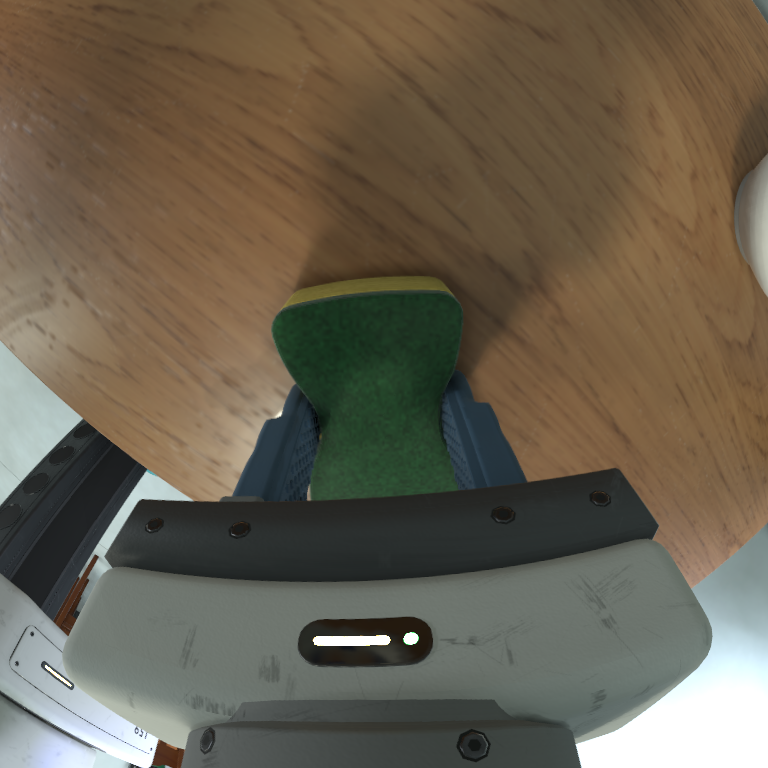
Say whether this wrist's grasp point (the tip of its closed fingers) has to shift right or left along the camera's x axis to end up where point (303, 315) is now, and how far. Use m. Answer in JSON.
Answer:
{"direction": "left", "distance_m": 0.024}

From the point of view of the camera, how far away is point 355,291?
0.131m

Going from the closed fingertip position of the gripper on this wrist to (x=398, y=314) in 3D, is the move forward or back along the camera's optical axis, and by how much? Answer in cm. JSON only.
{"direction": "back", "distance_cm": 3.8}

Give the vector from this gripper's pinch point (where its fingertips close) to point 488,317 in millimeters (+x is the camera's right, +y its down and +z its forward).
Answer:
(46, -33, -5)

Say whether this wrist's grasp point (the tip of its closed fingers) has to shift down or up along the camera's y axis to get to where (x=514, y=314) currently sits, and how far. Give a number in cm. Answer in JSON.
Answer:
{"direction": "up", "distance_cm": 3.5}

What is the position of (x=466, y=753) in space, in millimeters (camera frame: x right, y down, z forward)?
(9, 38, 27)

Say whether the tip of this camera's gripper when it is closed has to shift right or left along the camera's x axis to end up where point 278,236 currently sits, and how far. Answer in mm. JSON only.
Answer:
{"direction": "left", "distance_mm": 39}

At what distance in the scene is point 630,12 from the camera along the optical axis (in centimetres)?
9.1

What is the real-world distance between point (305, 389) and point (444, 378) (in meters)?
0.049

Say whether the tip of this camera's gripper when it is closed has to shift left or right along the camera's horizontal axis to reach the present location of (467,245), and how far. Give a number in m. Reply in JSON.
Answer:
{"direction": "right", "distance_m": 0.035}

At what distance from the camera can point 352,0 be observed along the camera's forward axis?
0.099 metres

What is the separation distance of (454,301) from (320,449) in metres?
0.076

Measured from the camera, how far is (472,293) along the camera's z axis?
6.07 inches

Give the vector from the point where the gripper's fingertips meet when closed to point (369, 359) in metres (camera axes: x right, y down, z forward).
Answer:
(-0.003, -0.013, -0.032)

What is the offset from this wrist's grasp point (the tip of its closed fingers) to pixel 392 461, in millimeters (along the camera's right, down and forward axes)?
(5, 25, -12)

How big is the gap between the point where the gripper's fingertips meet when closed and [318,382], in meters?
0.035

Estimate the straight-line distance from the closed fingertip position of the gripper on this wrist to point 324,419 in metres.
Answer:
0.029

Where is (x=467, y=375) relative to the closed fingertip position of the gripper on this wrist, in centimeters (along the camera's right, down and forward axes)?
(3.9, -0.9, 0.7)

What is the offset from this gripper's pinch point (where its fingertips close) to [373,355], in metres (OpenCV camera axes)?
(-0.001, -0.015, -0.032)

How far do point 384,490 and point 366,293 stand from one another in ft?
0.264
